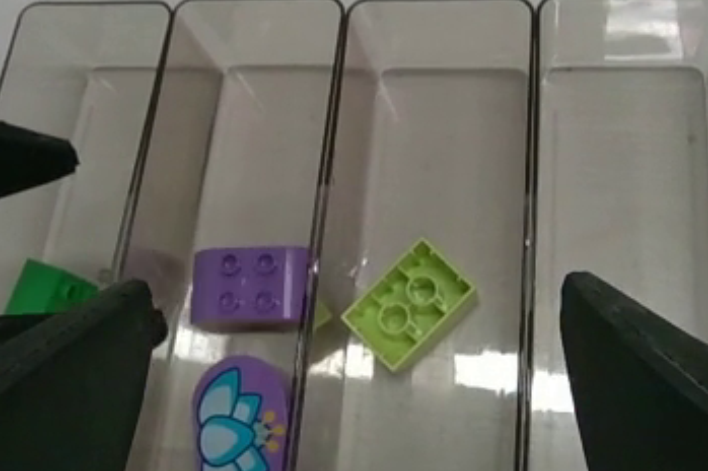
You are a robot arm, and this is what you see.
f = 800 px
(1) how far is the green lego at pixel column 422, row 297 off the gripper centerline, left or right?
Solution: 0.9 in to the right, more or less.
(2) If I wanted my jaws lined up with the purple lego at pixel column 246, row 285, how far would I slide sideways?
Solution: Probably 2.1 in to the left.
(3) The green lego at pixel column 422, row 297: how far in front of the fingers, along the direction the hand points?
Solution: Roughly 3.9 in ahead of the tips.
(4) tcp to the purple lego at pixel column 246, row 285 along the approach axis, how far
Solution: That'd be 4.3 in.
